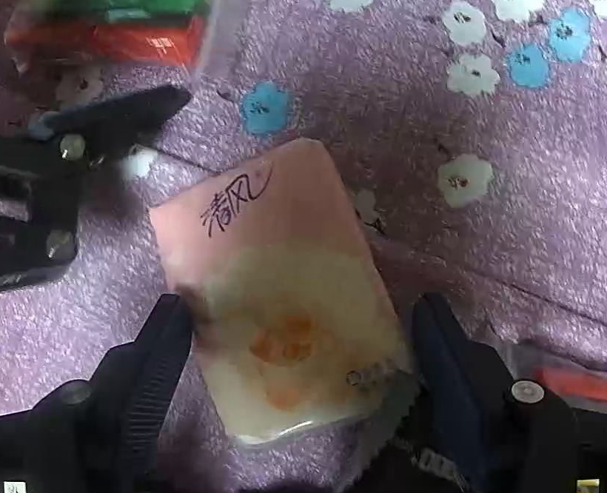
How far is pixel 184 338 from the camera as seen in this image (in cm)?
11.1

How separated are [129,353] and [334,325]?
0.050 meters

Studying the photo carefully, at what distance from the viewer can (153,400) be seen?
0.091 m

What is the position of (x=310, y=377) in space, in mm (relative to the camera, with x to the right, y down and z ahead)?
(2, 33, 112)

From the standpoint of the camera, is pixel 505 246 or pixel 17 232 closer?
pixel 17 232

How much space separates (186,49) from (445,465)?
0.147 m

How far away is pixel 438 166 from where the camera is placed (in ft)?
0.461

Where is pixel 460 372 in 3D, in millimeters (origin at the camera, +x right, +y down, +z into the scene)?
(32, 26, 87)

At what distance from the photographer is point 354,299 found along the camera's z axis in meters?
0.114

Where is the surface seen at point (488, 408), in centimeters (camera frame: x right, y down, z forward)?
(3.4, 3.1, 7.6)

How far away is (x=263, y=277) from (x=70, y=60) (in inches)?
4.48

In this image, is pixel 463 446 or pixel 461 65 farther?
pixel 461 65

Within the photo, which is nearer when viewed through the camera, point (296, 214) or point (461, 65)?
point (296, 214)

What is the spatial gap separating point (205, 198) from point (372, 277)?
0.048 metres

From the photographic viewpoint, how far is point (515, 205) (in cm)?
13.8

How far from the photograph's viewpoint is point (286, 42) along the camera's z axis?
0.147 m

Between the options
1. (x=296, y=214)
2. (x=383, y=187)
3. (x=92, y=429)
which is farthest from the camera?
(x=383, y=187)

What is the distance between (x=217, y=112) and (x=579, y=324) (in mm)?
141

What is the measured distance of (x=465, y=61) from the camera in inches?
5.68

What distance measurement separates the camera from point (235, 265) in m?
0.116

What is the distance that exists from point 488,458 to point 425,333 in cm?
4.0

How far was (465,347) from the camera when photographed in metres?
0.094

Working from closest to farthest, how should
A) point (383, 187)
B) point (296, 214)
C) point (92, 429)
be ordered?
point (92, 429)
point (296, 214)
point (383, 187)
